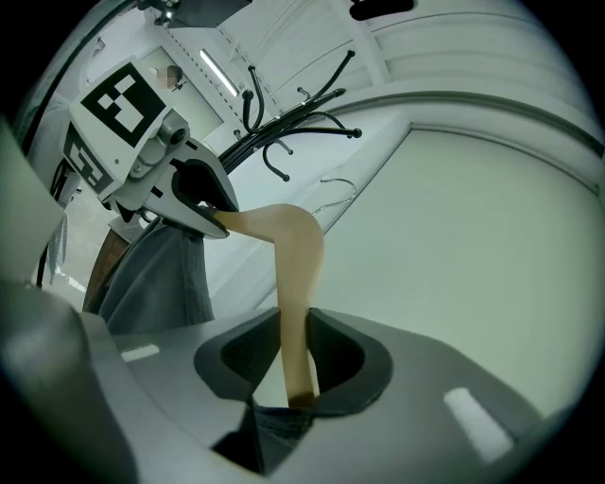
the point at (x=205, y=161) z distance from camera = 13.7 centimetres
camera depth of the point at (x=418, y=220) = 44.9 centimetres
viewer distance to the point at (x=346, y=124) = 96.6 centimetres
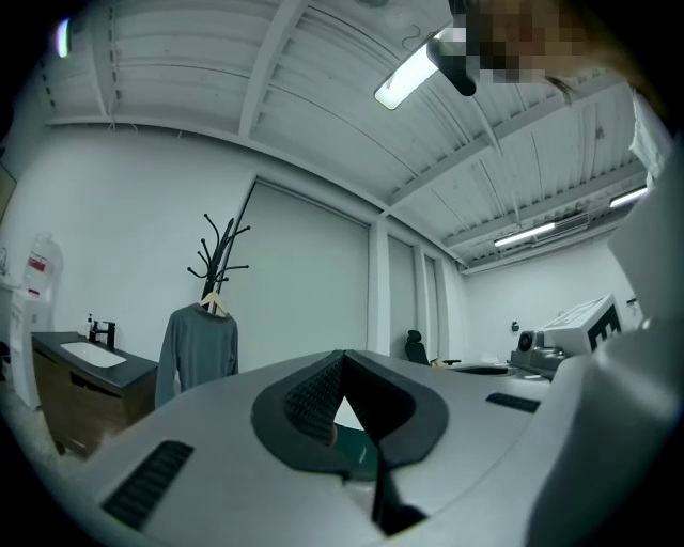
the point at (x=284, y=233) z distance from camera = 161.2 centimetres
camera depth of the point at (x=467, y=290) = 366.9 centimetres
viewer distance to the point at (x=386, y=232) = 231.3 centimetres
